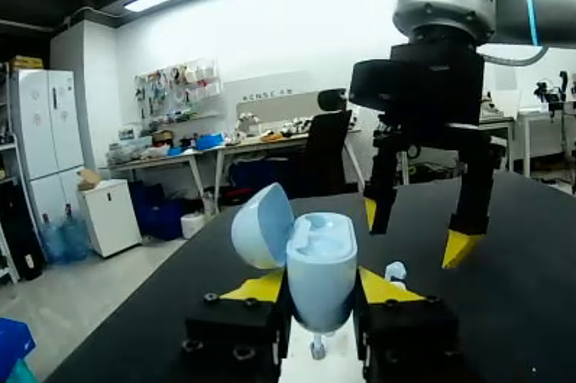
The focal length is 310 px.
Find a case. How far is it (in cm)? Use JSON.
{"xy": [320, 266], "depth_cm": 9.6}
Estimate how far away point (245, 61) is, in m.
3.051
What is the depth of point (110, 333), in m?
0.227
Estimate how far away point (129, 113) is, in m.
3.177
